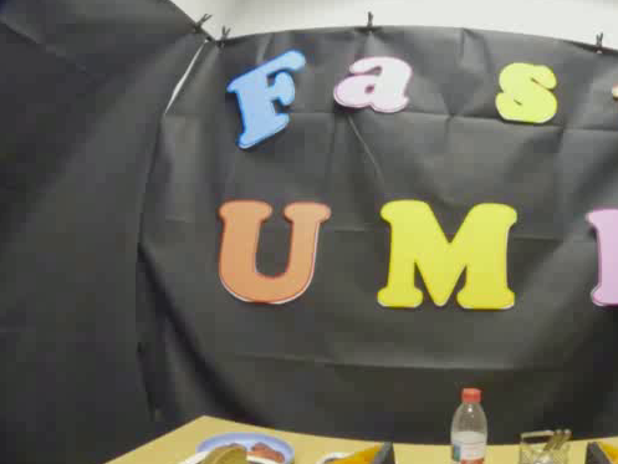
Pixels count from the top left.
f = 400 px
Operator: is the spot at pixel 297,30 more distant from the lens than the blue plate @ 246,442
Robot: yep
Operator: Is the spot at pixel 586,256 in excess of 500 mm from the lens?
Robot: yep
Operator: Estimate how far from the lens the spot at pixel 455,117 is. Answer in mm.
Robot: approximately 1071 mm
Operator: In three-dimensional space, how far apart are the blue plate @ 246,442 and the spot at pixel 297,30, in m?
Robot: approximately 1.435 m
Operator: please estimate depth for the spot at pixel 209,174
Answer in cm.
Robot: approximately 123.6 cm
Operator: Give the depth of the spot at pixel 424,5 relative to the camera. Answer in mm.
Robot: approximately 1221 mm
